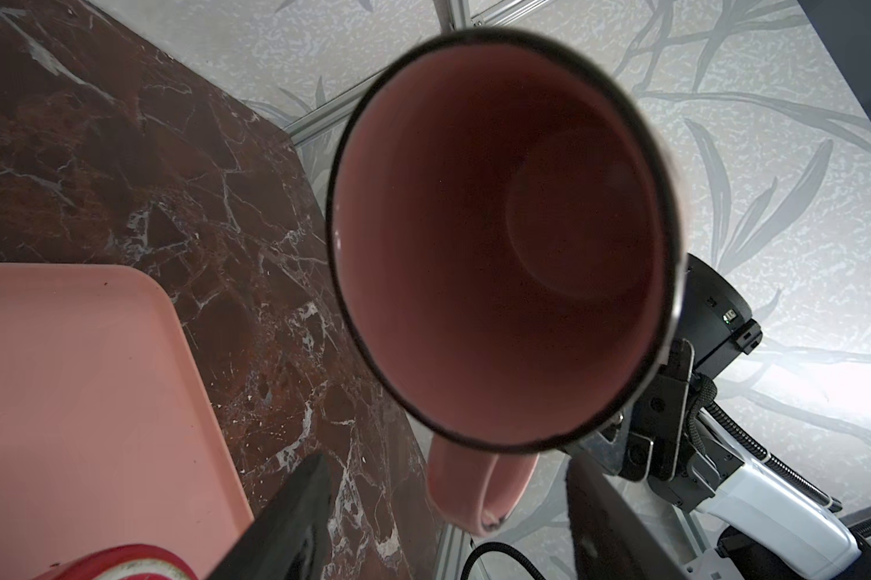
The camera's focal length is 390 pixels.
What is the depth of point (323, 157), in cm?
80.1
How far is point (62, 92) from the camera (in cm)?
31.4
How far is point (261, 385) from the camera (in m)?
0.384
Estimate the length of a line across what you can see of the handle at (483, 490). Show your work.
Physical size: about 2.9 cm
Endpoints: (426, 479), (519, 498)
Apparent size = sqrt((519 - 426)^2 + (498 - 479)^2) = 95 px
